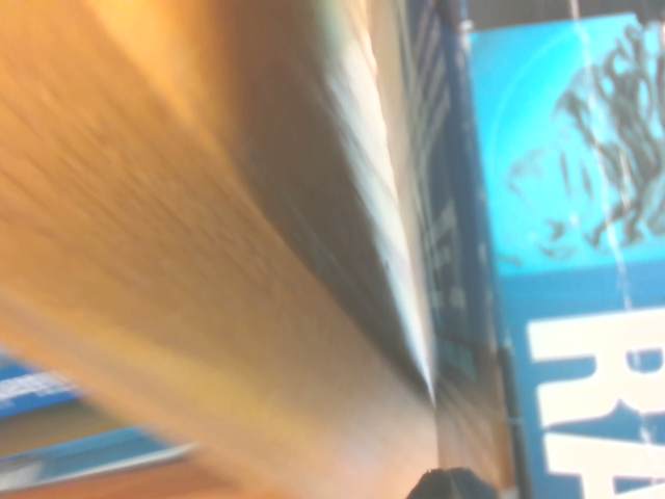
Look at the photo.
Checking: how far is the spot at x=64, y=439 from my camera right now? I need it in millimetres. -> Around 319 mm.
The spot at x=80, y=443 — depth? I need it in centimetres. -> Roughly 31.7 cm from the viewpoint.
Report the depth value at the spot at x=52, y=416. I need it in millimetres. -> Close to 324 mm.
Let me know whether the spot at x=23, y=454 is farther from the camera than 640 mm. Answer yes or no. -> no
